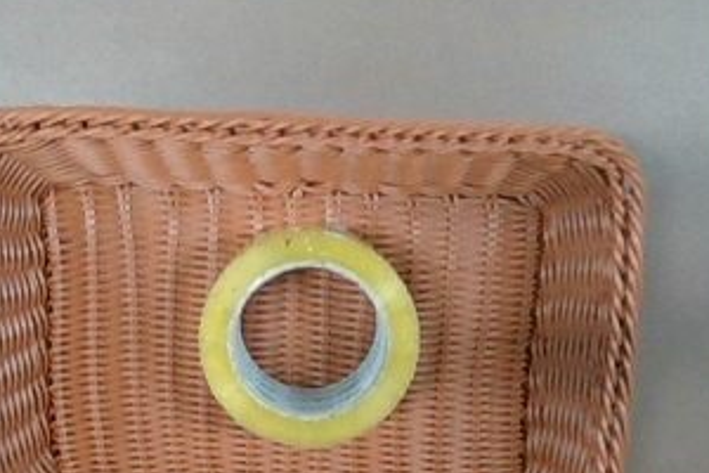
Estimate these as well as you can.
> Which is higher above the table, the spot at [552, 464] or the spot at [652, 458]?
spot at [552, 464]
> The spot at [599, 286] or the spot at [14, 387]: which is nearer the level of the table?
spot at [14, 387]
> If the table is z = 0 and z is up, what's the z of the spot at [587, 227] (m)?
0.040
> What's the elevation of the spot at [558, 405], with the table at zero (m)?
0.027
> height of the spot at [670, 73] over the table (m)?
0.000
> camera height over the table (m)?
0.515
